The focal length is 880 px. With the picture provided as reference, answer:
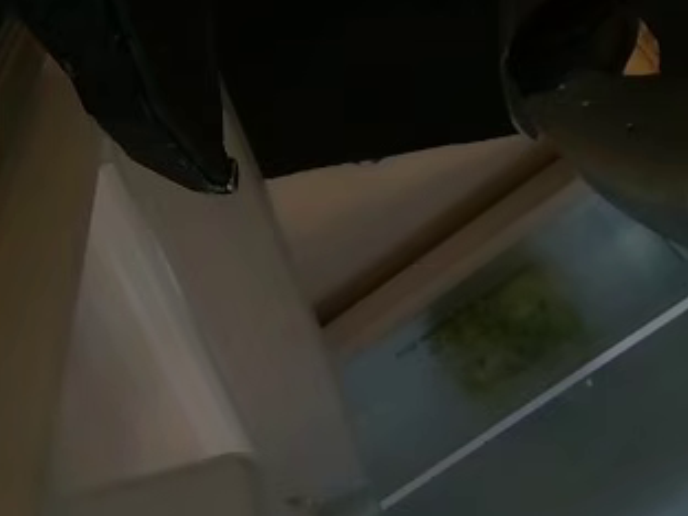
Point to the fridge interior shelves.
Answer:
[592, 488]

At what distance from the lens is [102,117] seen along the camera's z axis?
95 millimetres

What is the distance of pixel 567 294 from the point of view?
82.6 cm

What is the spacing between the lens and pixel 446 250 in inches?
35.88

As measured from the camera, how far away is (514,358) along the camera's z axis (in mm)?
807

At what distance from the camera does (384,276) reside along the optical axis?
0.96m

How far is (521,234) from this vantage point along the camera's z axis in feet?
2.88

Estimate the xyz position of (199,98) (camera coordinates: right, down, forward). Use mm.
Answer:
(-17, -19, 103)

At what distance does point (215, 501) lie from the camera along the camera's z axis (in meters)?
0.22

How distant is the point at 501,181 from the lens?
929mm
